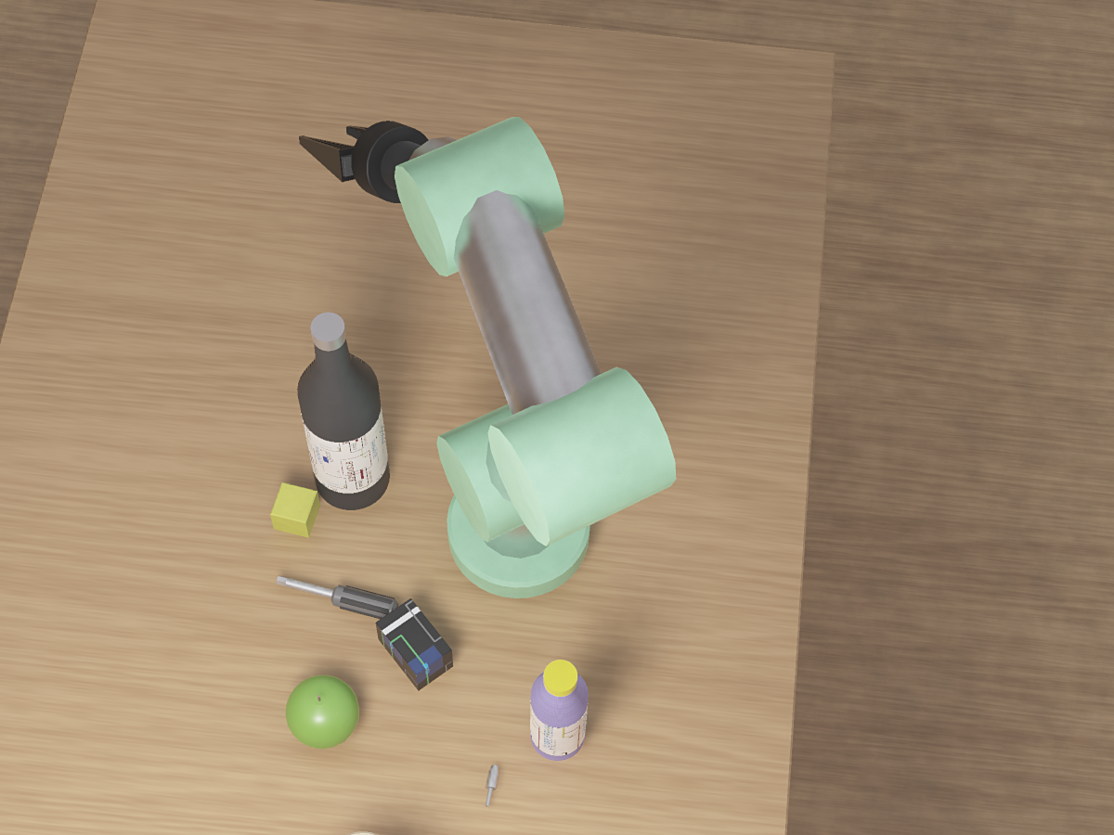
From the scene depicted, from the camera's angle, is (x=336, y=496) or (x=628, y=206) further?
(x=628, y=206)

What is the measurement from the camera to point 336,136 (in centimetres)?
224.6

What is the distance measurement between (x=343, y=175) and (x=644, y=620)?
52.3 centimetres

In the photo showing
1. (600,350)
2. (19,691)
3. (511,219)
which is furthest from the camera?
(600,350)

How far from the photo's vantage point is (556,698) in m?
1.796

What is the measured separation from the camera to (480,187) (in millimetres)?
1762

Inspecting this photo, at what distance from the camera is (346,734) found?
6.179 feet

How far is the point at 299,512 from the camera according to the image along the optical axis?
1.989m

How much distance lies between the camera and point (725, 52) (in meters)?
2.310

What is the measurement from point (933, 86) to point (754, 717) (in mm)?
1455

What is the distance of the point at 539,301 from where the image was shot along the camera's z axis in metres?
1.692

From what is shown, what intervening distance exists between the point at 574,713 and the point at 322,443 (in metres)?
0.352

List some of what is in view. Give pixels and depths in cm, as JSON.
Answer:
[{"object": "screwdriver", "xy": [347, 597], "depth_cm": 196.5}, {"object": "box", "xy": [414, 644], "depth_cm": 191.7}]

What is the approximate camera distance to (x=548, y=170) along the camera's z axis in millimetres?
1777

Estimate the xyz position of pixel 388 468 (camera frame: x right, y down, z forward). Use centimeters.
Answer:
(-17.0, 5.2, 203.1)

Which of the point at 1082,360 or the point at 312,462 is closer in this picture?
the point at 312,462

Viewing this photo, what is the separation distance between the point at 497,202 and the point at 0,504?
2.096 ft

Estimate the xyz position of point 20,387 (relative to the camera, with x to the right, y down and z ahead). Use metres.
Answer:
(-0.557, -0.031, 2.092)
